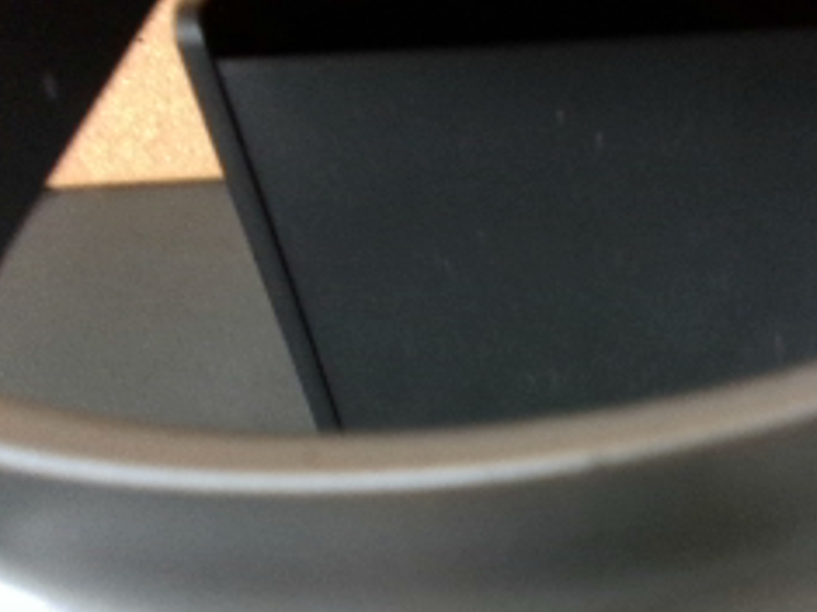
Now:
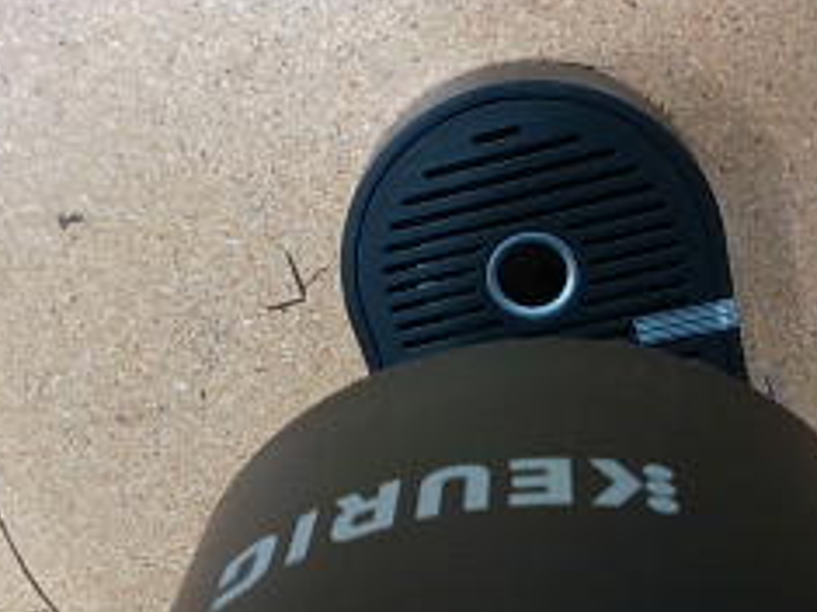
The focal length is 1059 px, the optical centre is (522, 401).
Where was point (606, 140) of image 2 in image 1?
out of view
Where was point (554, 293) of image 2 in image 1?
out of view
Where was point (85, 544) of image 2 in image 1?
out of view
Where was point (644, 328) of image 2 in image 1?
out of view
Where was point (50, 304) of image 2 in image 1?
out of view
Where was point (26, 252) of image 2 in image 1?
out of view
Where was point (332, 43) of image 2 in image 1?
out of view
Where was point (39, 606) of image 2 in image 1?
out of view
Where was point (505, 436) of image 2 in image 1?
out of view
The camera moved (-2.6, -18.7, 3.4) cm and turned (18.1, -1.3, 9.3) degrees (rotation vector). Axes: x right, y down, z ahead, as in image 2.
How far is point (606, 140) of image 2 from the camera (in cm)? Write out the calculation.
Same point in image 1: out of view, so can't triangulate
Estimated depth ≈ 30.8 cm
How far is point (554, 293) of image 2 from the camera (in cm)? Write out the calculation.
Same point in image 1: out of view, so can't triangulate
Estimated depth ≈ 33.3 cm
